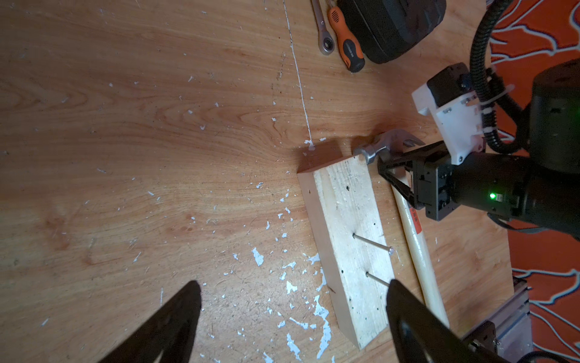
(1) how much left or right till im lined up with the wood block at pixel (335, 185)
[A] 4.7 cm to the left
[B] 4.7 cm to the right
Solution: [B]
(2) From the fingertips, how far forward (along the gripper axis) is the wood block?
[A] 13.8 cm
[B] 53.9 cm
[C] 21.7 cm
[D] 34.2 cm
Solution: [A]
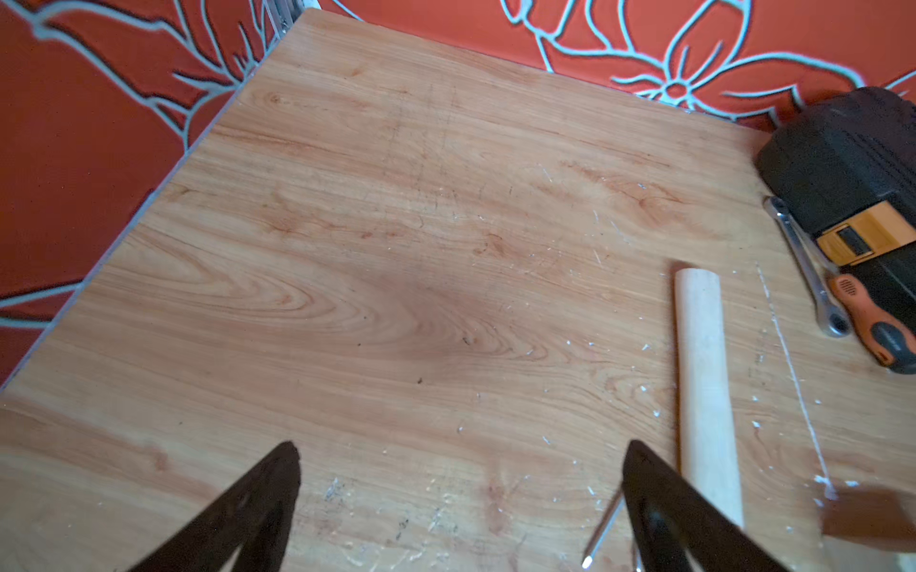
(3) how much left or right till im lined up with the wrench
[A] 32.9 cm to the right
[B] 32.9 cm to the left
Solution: [A]
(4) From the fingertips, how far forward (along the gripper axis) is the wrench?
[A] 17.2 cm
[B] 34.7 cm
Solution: [A]
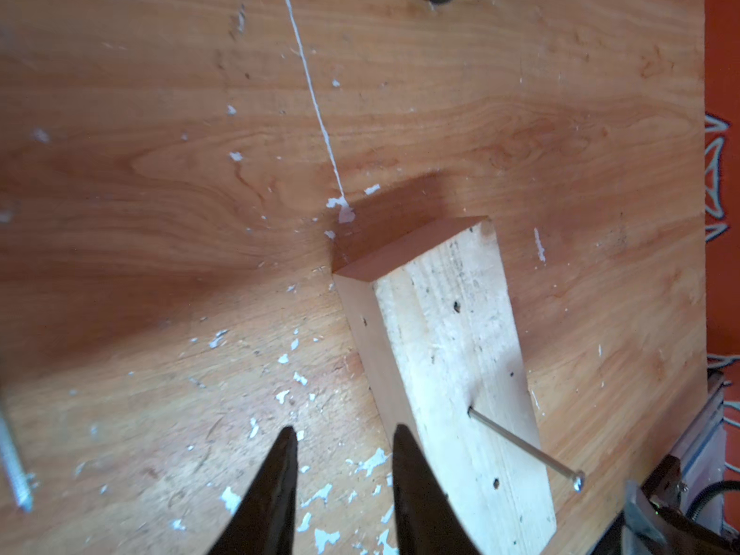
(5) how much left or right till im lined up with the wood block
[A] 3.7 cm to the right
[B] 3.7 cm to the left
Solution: [A]
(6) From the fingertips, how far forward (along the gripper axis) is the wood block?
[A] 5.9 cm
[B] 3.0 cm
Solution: [A]
